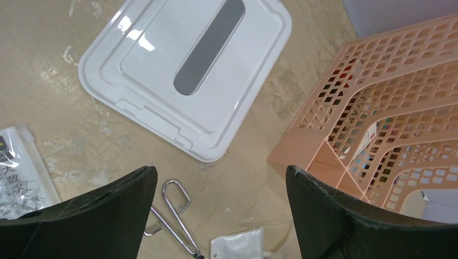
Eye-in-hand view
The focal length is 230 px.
Suppose the peach organizer at (x=386, y=86) moved straight down the image without any sideways drift. Would it end up in the right half of the frame?
Answer: yes
In the camera image, does the white lid fail to be on the gripper's left?
Answer: no
